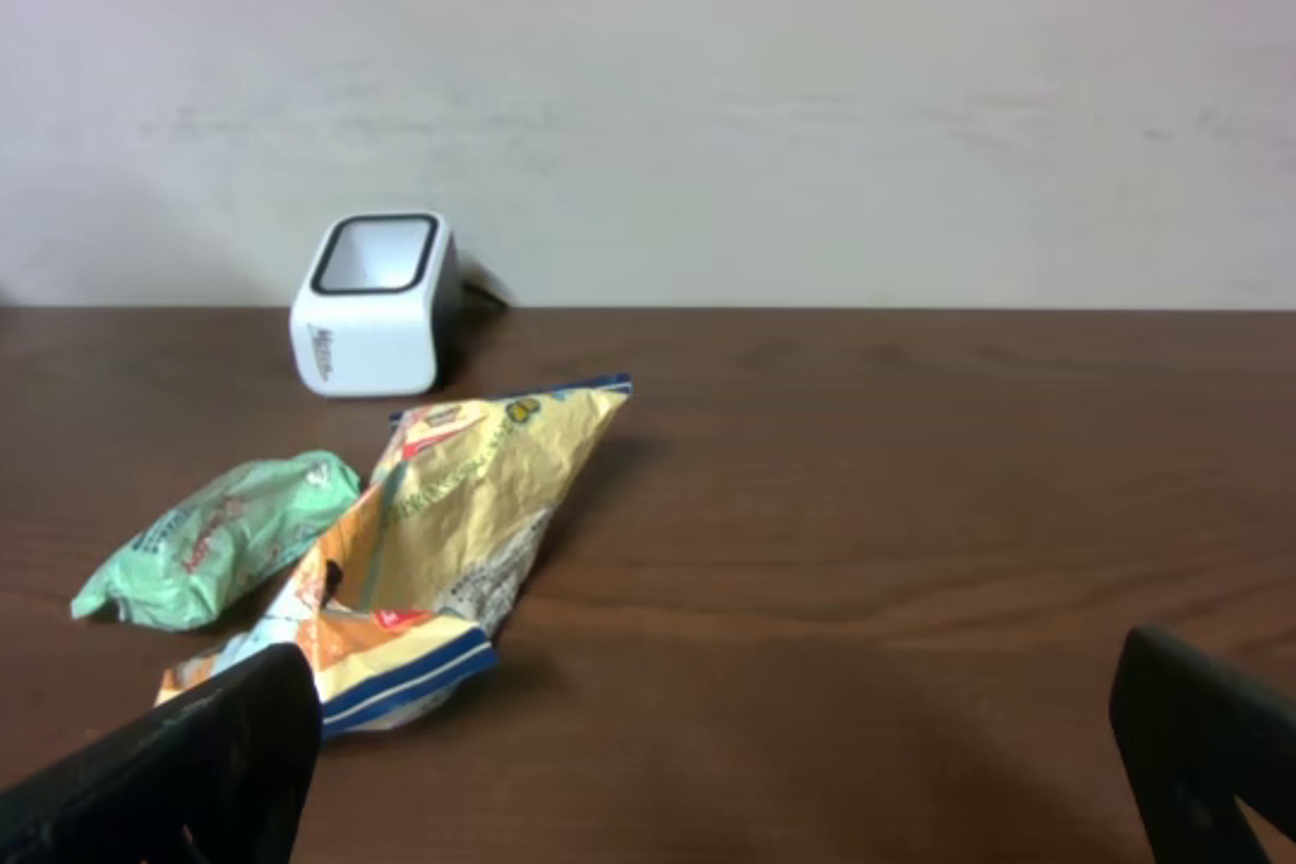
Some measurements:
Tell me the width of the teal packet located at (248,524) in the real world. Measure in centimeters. Somewhere near 4.9 centimeters.
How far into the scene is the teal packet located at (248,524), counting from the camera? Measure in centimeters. It's about 34.1 centimeters away.
